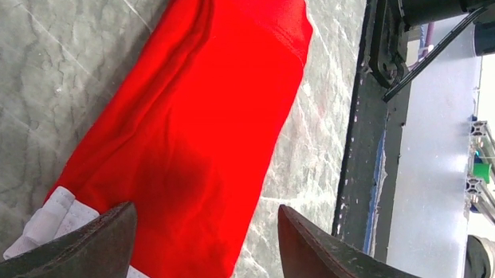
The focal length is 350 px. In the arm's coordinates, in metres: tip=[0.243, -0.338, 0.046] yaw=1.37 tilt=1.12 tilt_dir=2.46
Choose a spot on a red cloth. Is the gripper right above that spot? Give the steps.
Red cloth: pixel (172, 154)
Going straight down, the gripper lands at: (176, 209)
Gap right in the picture ~ -0.004 m
Gap up in the picture ~ 0.026 m
Picture right, in the arm's axes = (cos(yaw), sin(yaw)) = (cos(1.37), sin(1.37)) = (0.199, 0.980)
Picture up, in the arm's axes = (-sin(yaw), cos(yaw)) = (-0.980, 0.199)
Move = gap right * picture right + gap up * picture up = -0.004 * (0.199, 0.980) + 0.026 * (-0.980, 0.199) = (-0.026, 0.001) m
New position = tip + move = (0.243, -0.338) + (-0.026, 0.001) = (0.217, -0.337) m
Distance to move = sqrt((-0.026)**2 + 0.001**2) = 0.026 m
Lined up (within 0.02 m)? 0.026 >= 0.02, so no
